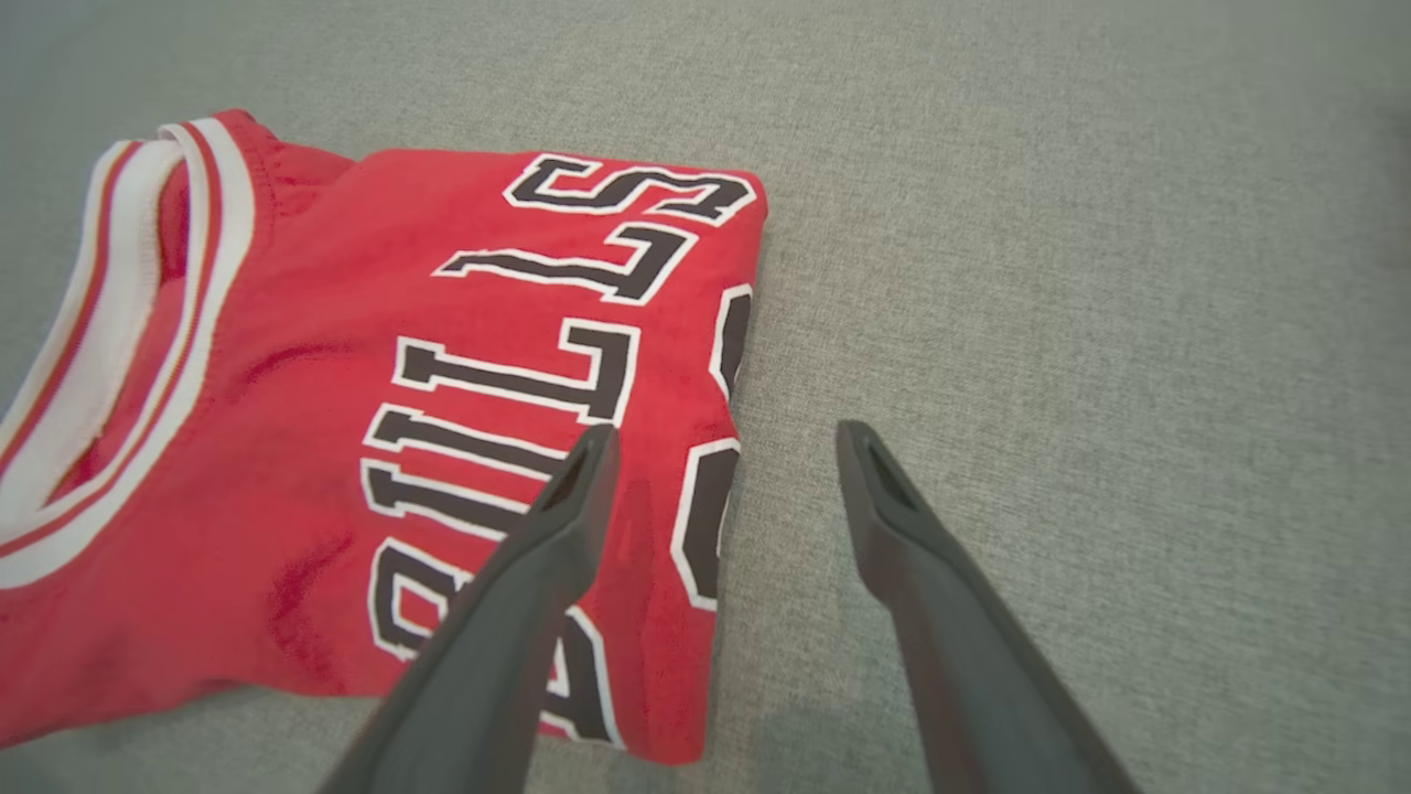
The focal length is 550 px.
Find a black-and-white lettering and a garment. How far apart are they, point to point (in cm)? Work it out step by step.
Black-and-white lettering: pixel (712, 459), depth: about 12.6 cm
Garment: pixel (355, 332), depth: about 14.2 cm
Difference across the image: about 9.8 cm
Depth difference = 14.2 - 12.6 = 1.6 cm
Straight-line distance = sqrt(difference across the image^2 + depth difference^2) = sqrt(9.8^2 + 1.6^2) = 9.9 cm
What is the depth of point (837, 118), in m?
0.203
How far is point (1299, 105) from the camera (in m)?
0.194
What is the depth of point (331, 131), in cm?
23.5
